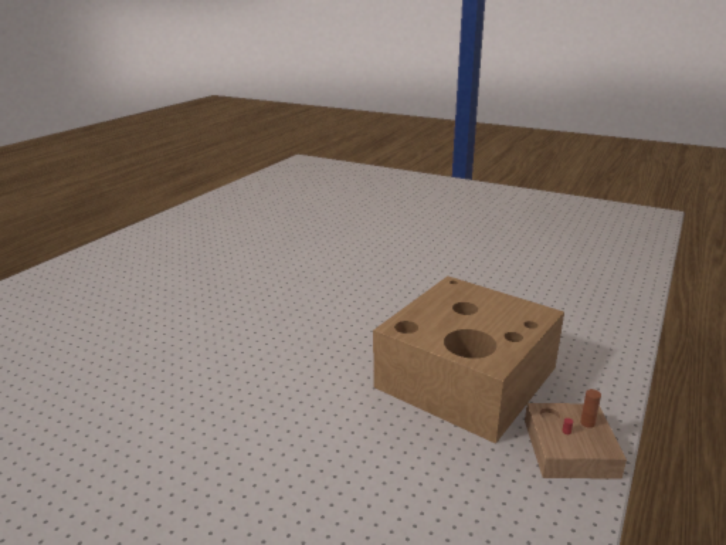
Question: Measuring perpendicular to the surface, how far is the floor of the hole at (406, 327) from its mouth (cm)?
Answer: 1.3

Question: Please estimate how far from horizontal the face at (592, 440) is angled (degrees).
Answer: 0

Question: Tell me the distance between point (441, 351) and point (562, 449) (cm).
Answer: 13.1

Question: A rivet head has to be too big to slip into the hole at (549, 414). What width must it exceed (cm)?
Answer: 1.8

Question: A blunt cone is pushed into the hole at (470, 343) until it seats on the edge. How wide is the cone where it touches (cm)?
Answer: 5.0

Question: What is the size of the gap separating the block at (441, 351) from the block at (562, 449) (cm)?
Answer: 0.8

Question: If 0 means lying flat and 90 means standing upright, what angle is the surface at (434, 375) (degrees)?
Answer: 90

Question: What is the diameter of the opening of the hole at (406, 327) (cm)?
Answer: 2.4

